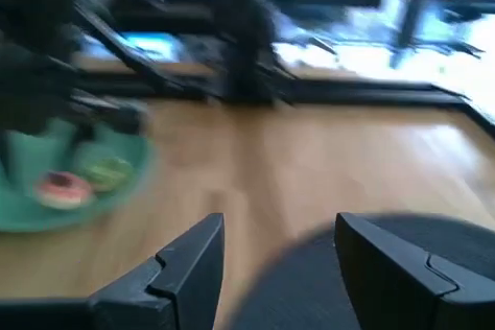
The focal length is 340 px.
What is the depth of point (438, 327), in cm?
5.8
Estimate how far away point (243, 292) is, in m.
0.274
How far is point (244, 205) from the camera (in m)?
0.361
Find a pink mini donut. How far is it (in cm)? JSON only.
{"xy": [63, 189], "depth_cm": 32.3}
